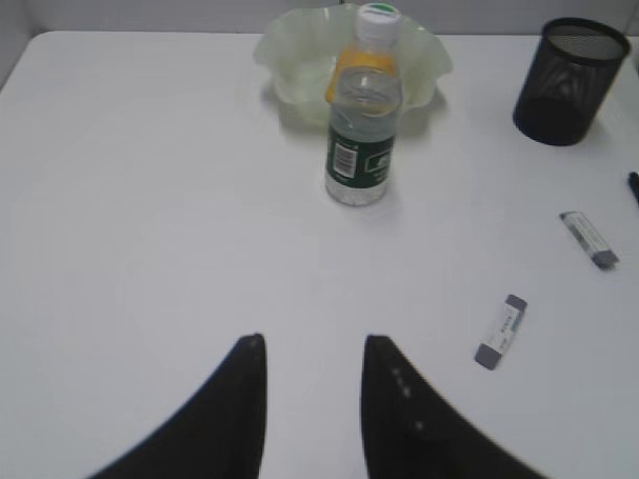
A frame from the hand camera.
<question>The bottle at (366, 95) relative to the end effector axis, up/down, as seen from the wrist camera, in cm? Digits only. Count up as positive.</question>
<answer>+3.3</answer>
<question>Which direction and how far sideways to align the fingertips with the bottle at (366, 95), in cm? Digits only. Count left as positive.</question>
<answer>-4.5</answer>
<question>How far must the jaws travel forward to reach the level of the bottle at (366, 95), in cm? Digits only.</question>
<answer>31.1</answer>
